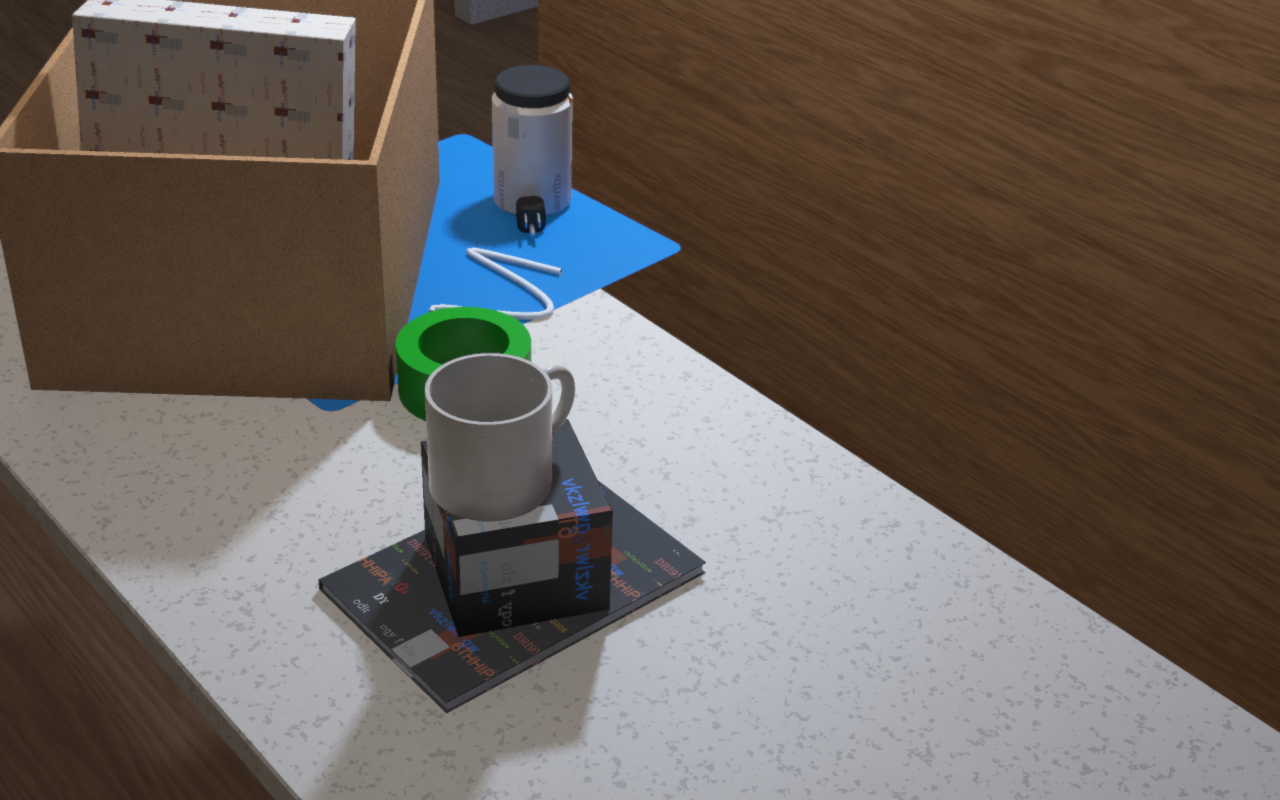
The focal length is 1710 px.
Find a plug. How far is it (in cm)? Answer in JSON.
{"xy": [530, 214], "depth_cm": 166.1}
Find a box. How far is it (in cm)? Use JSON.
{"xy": [526, 551], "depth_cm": 115.5}
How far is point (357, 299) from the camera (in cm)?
137.4
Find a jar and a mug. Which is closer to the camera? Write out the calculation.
Jar: at (532, 137), depth ≈ 164.4 cm
Mug: at (498, 452), depth ≈ 111.3 cm
Comparison: 111.3 < 164.4
Closer to the camera: mug
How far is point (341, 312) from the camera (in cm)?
138.1
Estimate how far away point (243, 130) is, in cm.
140.8
